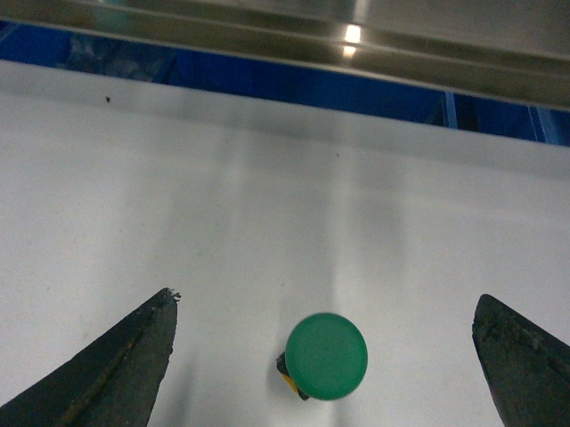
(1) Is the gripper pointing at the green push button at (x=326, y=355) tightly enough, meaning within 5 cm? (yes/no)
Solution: no
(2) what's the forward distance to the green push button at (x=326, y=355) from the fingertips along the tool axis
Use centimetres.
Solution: 3.1 cm
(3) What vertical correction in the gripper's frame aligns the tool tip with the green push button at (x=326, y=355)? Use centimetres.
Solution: down: 6.2 cm
